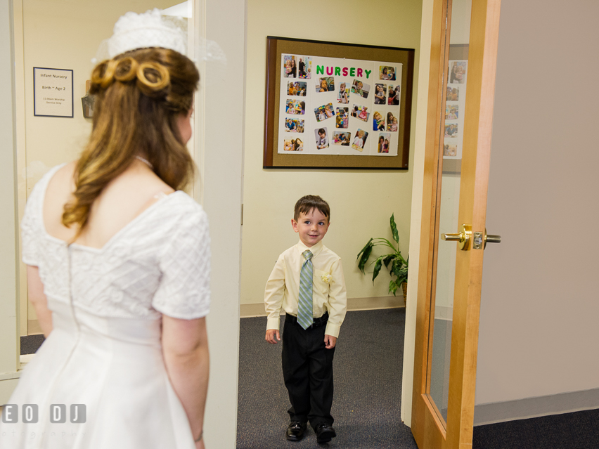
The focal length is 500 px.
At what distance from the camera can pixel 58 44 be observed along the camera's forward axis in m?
1.41

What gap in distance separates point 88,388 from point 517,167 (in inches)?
78.2

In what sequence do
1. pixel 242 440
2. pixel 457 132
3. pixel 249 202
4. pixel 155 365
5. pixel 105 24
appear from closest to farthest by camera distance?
pixel 155 365, pixel 105 24, pixel 457 132, pixel 242 440, pixel 249 202

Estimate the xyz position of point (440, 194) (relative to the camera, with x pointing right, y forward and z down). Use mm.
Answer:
(556, 1943, -119)

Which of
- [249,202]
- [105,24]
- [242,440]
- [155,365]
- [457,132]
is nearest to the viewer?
[155,365]

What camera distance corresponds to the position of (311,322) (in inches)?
82.1

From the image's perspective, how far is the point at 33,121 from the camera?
57.8 inches

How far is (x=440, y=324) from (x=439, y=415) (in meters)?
0.35

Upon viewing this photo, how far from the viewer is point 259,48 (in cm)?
344

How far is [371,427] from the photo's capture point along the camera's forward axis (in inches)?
89.7

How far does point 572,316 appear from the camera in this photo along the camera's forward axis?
243 centimetres

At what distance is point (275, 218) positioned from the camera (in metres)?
3.69

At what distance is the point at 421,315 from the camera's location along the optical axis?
6.82ft

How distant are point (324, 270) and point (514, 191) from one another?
953 millimetres

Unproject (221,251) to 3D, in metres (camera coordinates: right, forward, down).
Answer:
(-0.27, 1.72, 0.09)

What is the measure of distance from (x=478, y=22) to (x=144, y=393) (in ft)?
4.52

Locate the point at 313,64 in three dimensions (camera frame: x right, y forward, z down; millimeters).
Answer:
(104, 3540, -1145)

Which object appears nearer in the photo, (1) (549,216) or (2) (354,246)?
(1) (549,216)

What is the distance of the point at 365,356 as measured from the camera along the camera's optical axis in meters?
3.10

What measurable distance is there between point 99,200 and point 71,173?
0.31ft

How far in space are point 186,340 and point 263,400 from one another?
1748 millimetres

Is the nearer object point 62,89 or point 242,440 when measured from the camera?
point 62,89

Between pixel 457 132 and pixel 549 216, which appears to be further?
pixel 549 216
